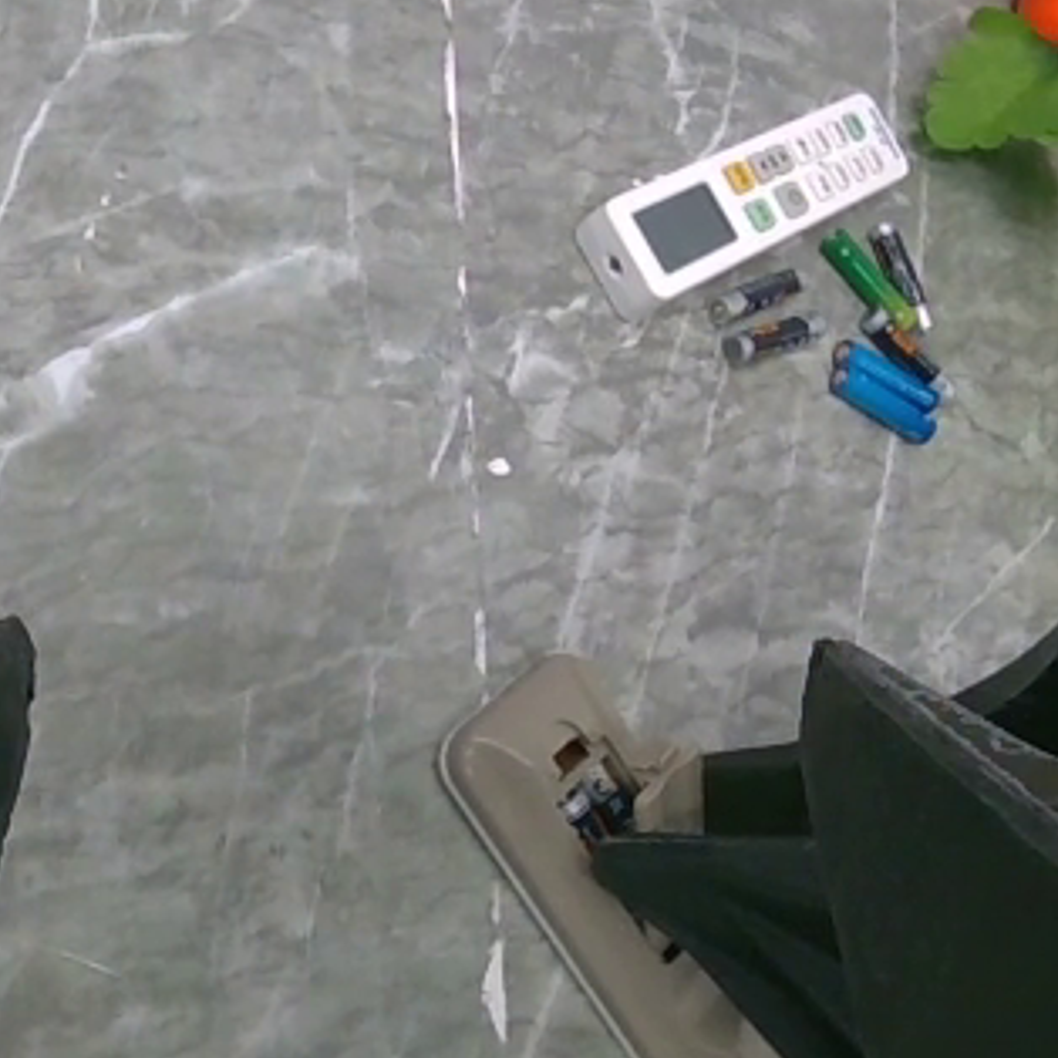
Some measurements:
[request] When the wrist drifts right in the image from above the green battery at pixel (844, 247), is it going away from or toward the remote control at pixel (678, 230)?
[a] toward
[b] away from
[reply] [b]
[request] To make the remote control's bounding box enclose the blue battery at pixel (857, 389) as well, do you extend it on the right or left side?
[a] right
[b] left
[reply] [a]
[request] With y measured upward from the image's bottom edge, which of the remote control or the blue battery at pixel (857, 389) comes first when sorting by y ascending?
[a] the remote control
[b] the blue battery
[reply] [b]
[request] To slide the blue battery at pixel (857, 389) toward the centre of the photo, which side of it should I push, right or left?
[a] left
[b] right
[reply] [b]
